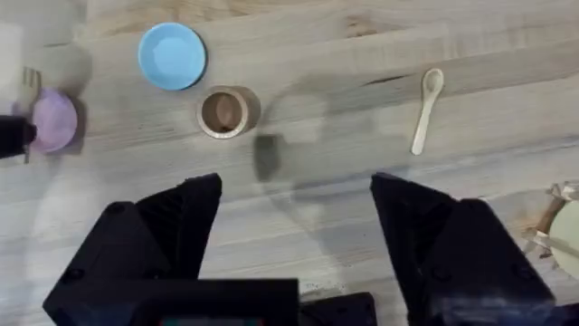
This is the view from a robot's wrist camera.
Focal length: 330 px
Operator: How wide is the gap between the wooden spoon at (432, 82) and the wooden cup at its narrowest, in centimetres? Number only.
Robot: 19.8
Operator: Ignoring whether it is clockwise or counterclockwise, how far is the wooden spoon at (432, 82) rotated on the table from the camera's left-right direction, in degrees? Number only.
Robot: 83
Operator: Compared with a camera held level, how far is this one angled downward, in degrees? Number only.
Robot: 82
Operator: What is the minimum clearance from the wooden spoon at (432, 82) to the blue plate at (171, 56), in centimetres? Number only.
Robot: 26.8
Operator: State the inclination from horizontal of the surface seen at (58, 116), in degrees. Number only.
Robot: 8
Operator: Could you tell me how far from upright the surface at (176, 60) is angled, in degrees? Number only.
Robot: 89
